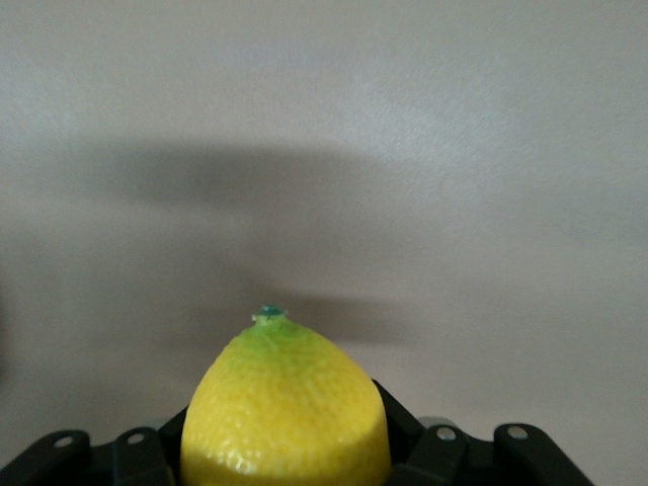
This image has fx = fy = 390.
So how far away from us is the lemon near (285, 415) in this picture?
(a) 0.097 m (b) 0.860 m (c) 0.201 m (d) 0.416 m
(a) 0.097 m

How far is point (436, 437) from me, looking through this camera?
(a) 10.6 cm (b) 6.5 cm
(a) 10.6 cm

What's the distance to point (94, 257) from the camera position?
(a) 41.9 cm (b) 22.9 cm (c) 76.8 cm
(b) 22.9 cm

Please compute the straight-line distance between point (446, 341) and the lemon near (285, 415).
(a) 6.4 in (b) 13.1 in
(a) 6.4 in

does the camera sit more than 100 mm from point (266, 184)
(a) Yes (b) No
(a) Yes

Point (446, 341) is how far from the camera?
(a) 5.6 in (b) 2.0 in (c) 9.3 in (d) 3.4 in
(c) 9.3 in

